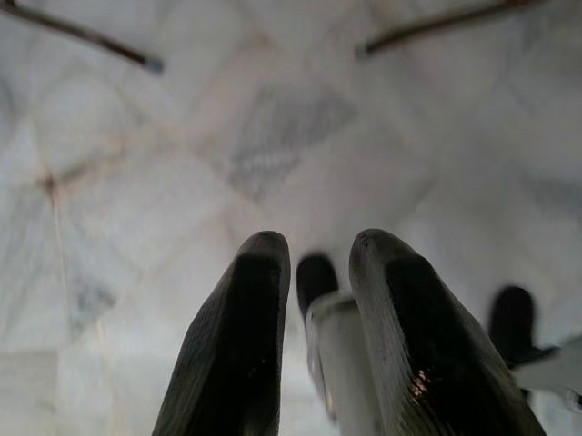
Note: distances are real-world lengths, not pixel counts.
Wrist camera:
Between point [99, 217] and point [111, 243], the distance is 0.053 m.
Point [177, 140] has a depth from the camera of 0.662 m.
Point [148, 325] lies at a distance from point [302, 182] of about 0.368 m.
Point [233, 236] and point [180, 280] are 0.121 m apart.
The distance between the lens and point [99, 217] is 0.667 m.
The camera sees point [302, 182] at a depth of 0.637 m.
